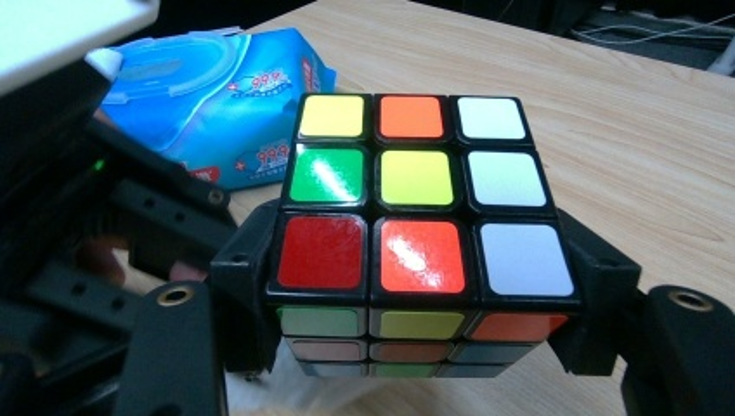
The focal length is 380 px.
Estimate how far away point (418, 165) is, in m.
0.073
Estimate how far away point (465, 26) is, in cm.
42.3
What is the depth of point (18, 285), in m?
0.090
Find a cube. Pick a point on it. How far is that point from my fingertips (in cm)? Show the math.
Where the fingertips would meet: at (396, 229), depth: about 11.2 cm
Cube: at (416, 177), depth: about 7.2 cm
Forward = object depth - fingertip depth = 7.2 - 11.2 = -4.0 cm
Right of the fingertips: about 0.1 cm
Down from the fingertips: about -1.2 cm
Distance = sqrt(forward^2 + right^2 + down^2) = sqrt((-4.0)^2 + 0.1^2 + (-1.2)^2) = 4.2 cm
